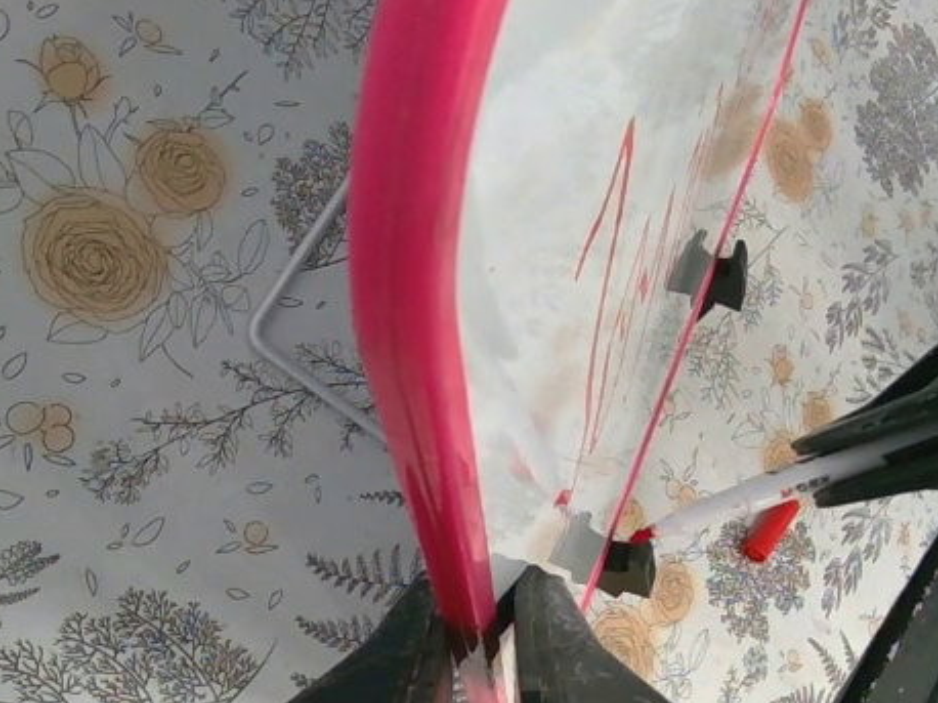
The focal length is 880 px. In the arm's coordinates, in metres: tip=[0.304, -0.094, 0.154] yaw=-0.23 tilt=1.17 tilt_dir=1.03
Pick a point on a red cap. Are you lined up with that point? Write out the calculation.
Red cap: at (758, 533)
Spot straight below the gripper: (220, 619)
Error right in the picture ~ 0.251 m
Error up in the picture ~ 0.046 m
Picture right, in the arm's axes = (cos(yaw), sin(yaw)) = (cos(-0.23), sin(-0.23)) = (0.974, -0.228)
Picture up, in the arm's axes = (-sin(yaw), cos(yaw)) = (0.228, 0.974)
Move = error right * picture right + error up * picture up = 0.251 * (0.974, -0.228) + 0.046 * (0.228, 0.974) = (0.255, -0.012) m
New position = tip + move = (0.304, -0.094) + (0.255, -0.012) = (0.559, -0.106) m
Distance to move = sqrt(0.255**2 + (-0.012)**2) = 0.255 m
Lined up (within 0.02 m)? 0.255 >= 0.02, so no
